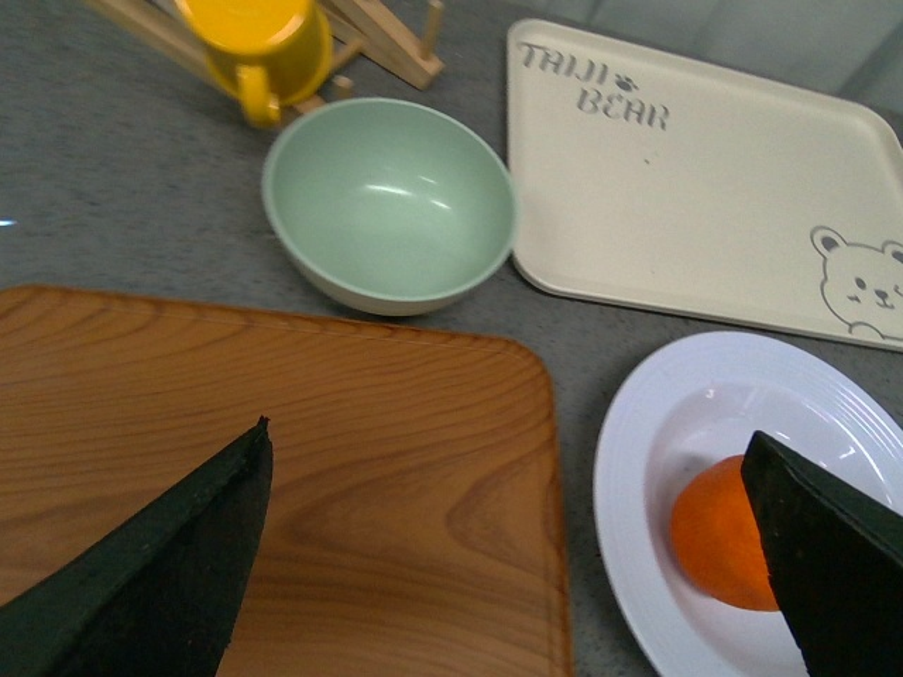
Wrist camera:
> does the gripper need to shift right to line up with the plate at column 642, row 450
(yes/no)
yes
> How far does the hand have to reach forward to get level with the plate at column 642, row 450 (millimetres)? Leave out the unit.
148
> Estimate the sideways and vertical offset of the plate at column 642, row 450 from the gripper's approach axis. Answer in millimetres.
right by 90, then down by 127
